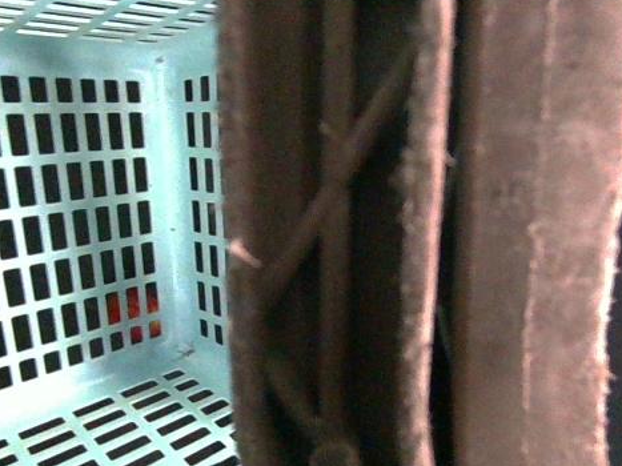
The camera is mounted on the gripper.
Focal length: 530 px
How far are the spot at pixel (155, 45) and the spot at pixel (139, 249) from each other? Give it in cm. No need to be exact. 12 centimetres.
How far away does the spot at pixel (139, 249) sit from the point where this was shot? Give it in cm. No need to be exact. 34 centimetres.
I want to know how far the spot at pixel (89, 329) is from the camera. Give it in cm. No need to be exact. 33 centimetres.
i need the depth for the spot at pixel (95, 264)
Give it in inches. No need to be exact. 13 inches.
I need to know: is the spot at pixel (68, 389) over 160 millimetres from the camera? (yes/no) Yes.
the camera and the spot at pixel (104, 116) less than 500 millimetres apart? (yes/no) Yes.
